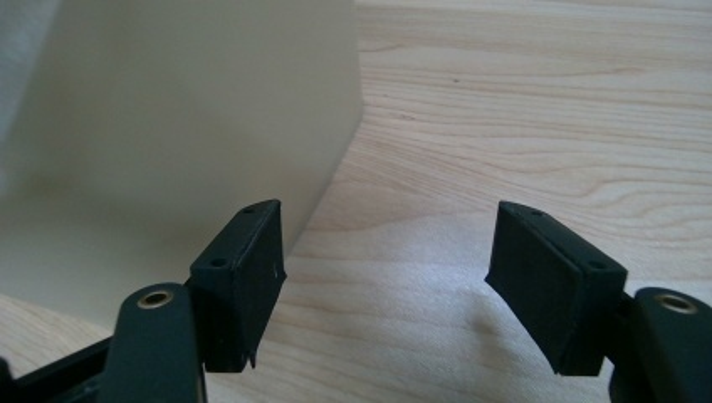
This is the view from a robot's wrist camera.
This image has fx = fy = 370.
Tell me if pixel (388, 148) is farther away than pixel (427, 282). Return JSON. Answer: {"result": true}
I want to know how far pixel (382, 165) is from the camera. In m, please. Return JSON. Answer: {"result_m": 0.154}
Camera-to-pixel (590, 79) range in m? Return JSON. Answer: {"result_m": 0.167}
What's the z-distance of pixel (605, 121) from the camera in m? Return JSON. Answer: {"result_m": 0.152}
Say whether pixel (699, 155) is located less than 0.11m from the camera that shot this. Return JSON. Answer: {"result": false}
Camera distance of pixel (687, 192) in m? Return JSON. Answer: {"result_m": 0.129}
